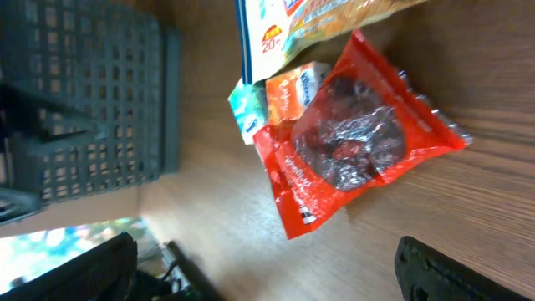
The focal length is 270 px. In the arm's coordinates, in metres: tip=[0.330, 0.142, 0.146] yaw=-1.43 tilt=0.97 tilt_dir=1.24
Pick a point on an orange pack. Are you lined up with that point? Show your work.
Orange pack: pixel (292, 88)
Going straight down, the gripper lands at: (440, 194)
Gap right in the picture ≈ -0.122 m
Gap up in the picture ≈ 0.087 m
Picture right, in the arm's axes = (cos(yaw), sin(yaw)) = (cos(-1.43), sin(-1.43)) = (0.140, -0.990)
Picture up, in the arm's axes = (-sin(yaw), cos(yaw)) = (0.990, 0.140)
Move = gap right · picture right + gap up · picture up = -0.122 · (0.140, -0.990) + 0.087 · (0.990, 0.140) = (0.069, 0.133) m
New position = tip + move = (0.330, 0.142) + (0.069, 0.133) = (0.399, 0.275) m
Length of the move = √(0.069² + 0.133²) = 0.150 m
Lined up (within 0.02 m)? 0.150 ≥ 0.02, so no
